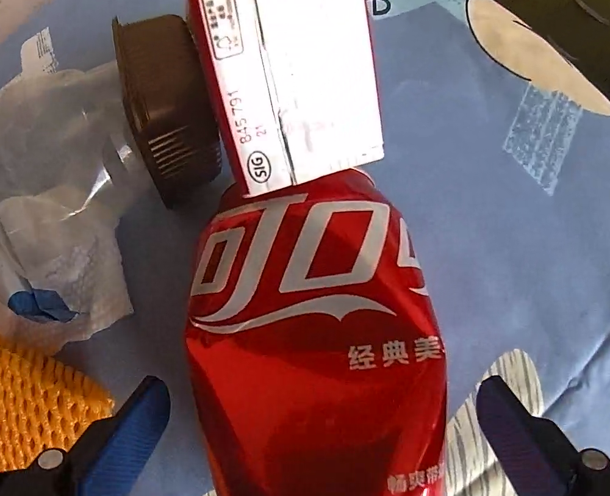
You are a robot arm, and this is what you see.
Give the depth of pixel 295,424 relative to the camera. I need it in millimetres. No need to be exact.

83

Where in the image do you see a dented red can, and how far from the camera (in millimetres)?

317,366, 88 mm

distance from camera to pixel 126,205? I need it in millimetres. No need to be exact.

160

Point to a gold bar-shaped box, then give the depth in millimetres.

gold bar-shaped box not found

